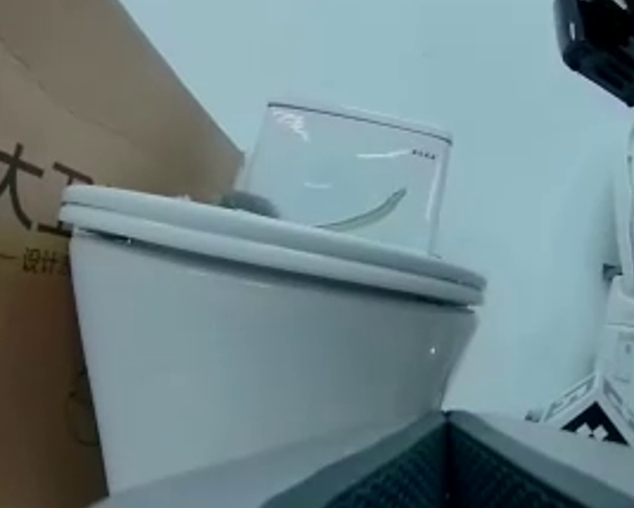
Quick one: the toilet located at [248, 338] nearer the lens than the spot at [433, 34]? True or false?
true
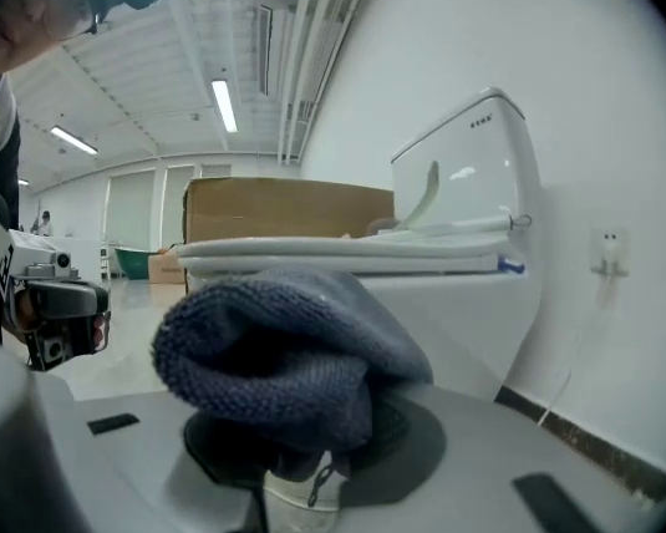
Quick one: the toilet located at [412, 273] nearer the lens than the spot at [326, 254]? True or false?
false
